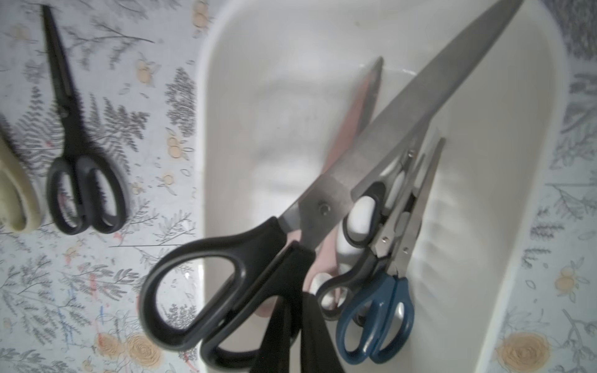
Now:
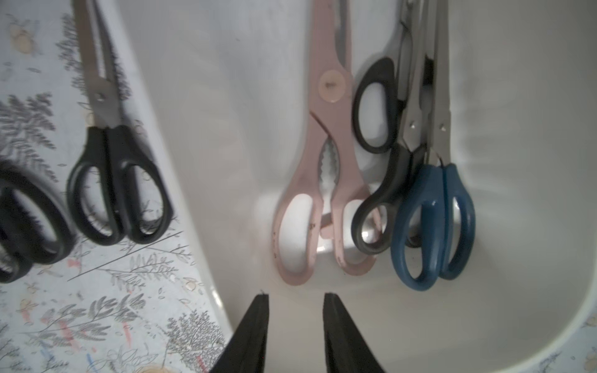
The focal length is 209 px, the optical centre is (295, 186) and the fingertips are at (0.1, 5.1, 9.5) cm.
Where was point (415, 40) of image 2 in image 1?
[407, 179]
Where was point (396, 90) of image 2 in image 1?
[383, 207]
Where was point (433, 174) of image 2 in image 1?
[387, 282]
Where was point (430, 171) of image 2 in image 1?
[385, 279]
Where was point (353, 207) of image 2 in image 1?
[322, 278]
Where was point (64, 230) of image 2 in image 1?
[123, 211]
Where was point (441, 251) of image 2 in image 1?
[375, 340]
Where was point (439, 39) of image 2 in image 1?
[424, 185]
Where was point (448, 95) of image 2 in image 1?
[419, 229]
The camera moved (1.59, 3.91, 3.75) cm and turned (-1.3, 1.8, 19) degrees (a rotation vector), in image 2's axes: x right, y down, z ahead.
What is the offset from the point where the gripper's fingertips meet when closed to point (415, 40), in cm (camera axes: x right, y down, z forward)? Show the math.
Same point in image 1: (407, 179)
Lens distortion: small, but non-square pixels can throw off triangulation
Estimated depth ≈ 11.6 cm
Right of the camera ≈ 6.7 cm
Down from the camera ≈ -7.6 cm
From the fingertips = (right, down, depth) - fingertips = (6.7, -7.6, 11.6) - (0.1, 5.1, 9.5) = (6.6, -12.7, 2.1) cm
Between the fingers? no
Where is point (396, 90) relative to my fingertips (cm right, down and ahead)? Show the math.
Same point in image 1: (383, 207)
Lens distortion: small, but non-square pixels can throw off triangulation
Estimated depth ≈ 12.4 cm
Right of the camera ≈ 6.0 cm
Down from the camera ≈ -5.3 cm
From the fingertips = (right, down, depth) - fingertips = (6.0, -5.3, 12.4) - (0.1, 5.1, 9.5) = (5.9, -10.4, 2.9) cm
Between the fingers? no
